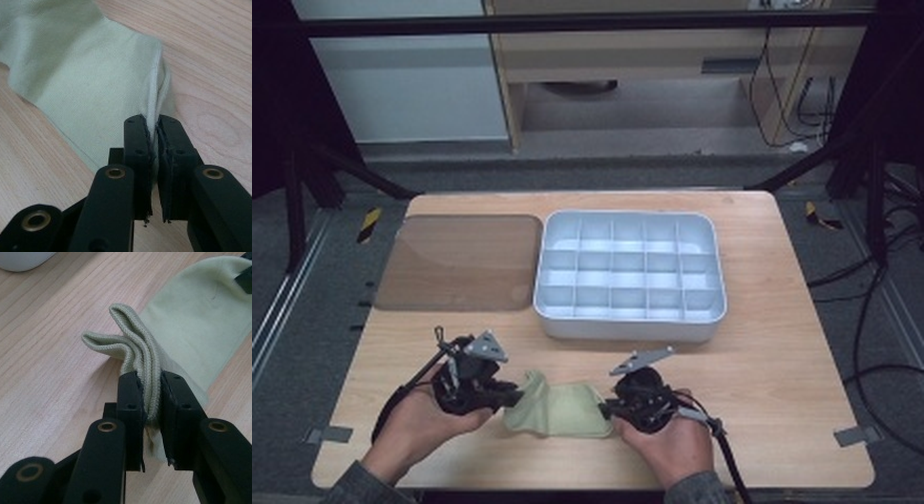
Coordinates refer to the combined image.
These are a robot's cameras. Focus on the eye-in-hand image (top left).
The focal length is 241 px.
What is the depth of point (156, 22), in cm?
16.1
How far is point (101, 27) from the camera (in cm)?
17.1
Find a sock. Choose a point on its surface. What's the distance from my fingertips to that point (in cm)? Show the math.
Where the fingertips would meet: pixel (148, 133), depth ~ 11.2 cm
Sock: pixel (79, 57), depth ~ 16.6 cm
Ahead = object depth - fingertip depth = 16.6 - 11.2 = 5.4 cm
Right of the fingertips ~ -4.4 cm
Down from the fingertips ~ -4.9 cm
Total distance = sqrt(ahead**2 + right**2 + down**2) = sqrt(5.4**2 + (-4.4)**2 + (-4.9)**2) = 8.5 cm
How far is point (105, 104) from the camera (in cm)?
13.9
